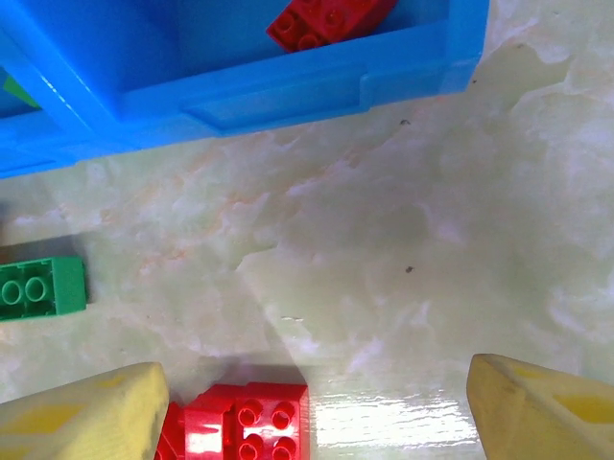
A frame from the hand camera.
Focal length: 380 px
Prompt: If some code reports x(the red lego seen at 308,24) > x(the green lego seen at 43,287) for this photo, which way across the image, right or left, does its x-axis run?
Response: Right.

Prompt: If the green lego seen at 43,287 were pushed toward the left edge of the photo, would it get horizontally farther from the red lego seen at 308,24?
Response: Yes.

Prompt: Would the red lego seen at 308,24 have a smaller row number than the green lego seen at 43,287 in an image array where row 0 is the top?
Response: Yes.

